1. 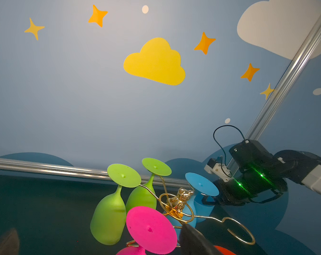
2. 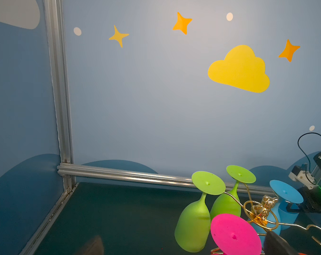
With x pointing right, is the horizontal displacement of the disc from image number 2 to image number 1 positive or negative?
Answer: Negative
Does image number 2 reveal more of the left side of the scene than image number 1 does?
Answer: Yes
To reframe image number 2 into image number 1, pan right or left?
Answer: Right
